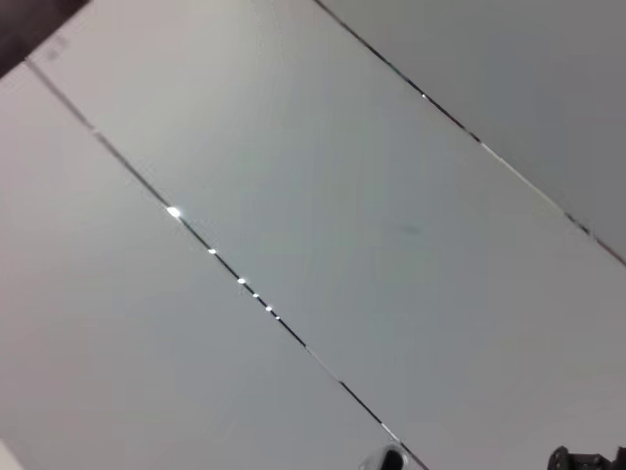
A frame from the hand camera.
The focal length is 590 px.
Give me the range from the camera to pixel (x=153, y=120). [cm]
The depth is 93.4cm.
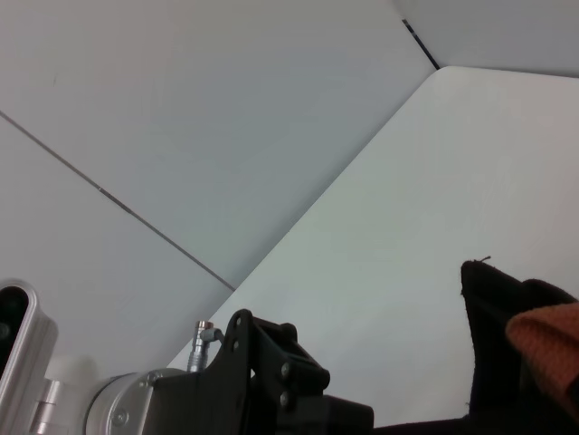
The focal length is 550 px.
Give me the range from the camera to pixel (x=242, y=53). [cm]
The depth is 65.6cm.
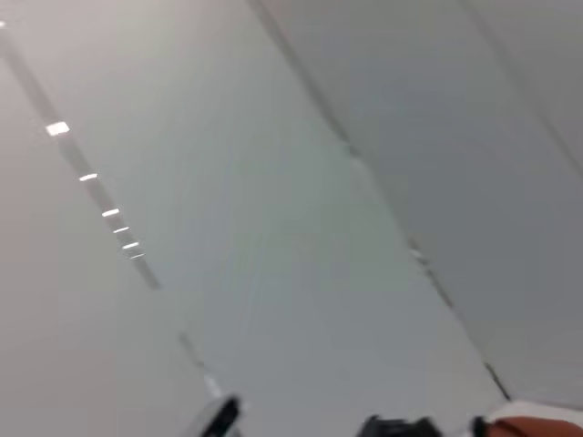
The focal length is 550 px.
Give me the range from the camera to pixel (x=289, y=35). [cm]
The depth is 97.2cm.
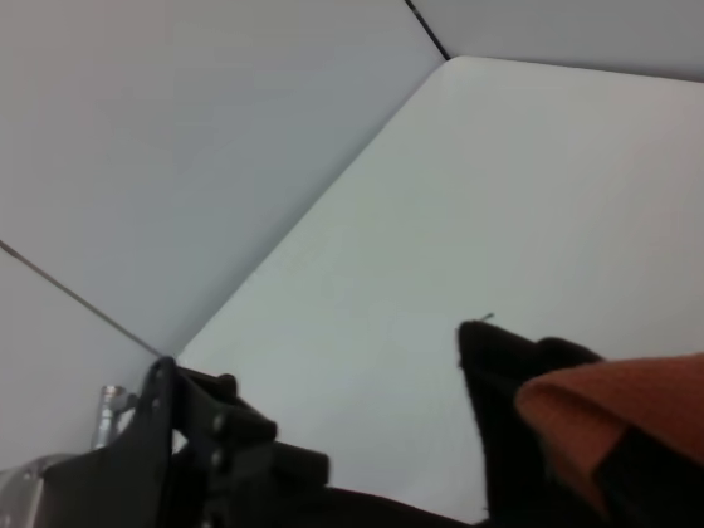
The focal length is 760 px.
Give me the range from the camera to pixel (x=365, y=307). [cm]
The depth is 58.6cm.
